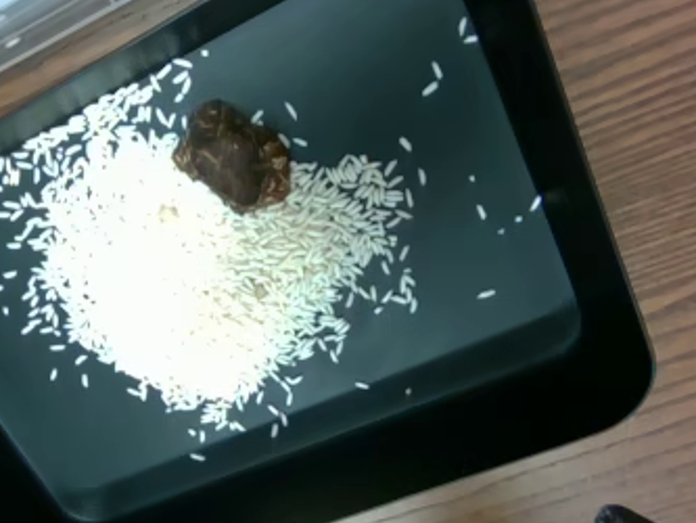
the depth at the spot at pixel (161, 406)? Use a full sentence.
=> The range from the camera to the spot at pixel (161, 406) is 0.286 m.
I want to know how far the spot at pixel (433, 375) is from the camera. Use a full sentence.
=> The spot at pixel (433, 375) is at a depth of 0.285 m.
the depth at the spot at pixel (651, 473)? Use a full sentence.
=> Judging by eye, the spot at pixel (651, 473) is 0.306 m from the camera.
